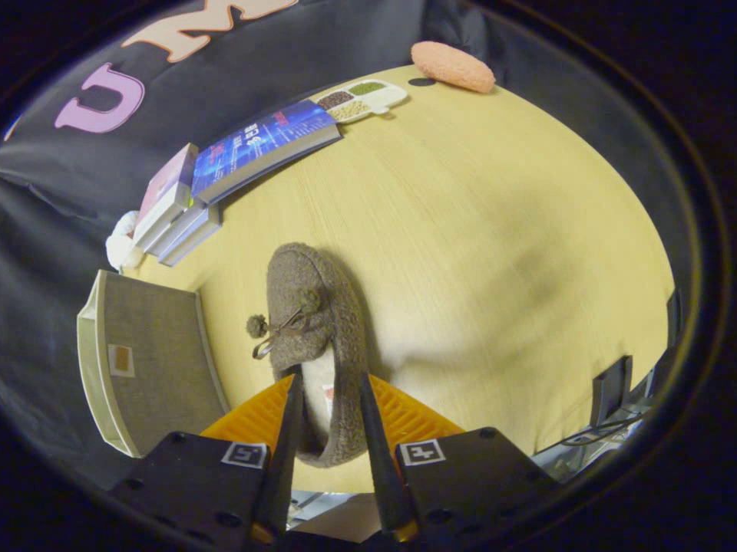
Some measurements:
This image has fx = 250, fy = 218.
How much further from the camera does the spot at (226, 257) appear to be than the spot at (476, 323)?
[A] 12.6 cm
[B] 7.7 cm
[C] 33.5 cm
[D] 20.5 cm
Answer: A
What is the depth value of the spot at (277, 189)?
[A] 34.2 cm
[B] 66.1 cm
Answer: A
What is the Euclidean distance between the spot at (277, 189) and the spot at (476, 323)?
[A] 33.3 cm
[B] 16.2 cm
Answer: A
Estimate the distance that separates the spot at (171, 351) and the spot at (226, 257).
[A] 31.9 cm
[B] 10.5 cm
[C] 6.0 cm
[D] 18.3 cm
Answer: D
How much distance lies between the spot at (236, 192) and the spot at (470, 436), point to point?
[A] 47.2 cm
[B] 100.0 cm
[C] 22.3 cm
Answer: A
Estimate how far from the lens the spot at (498, 142) is.
[A] 14.3 cm
[B] 24.9 cm
Answer: B
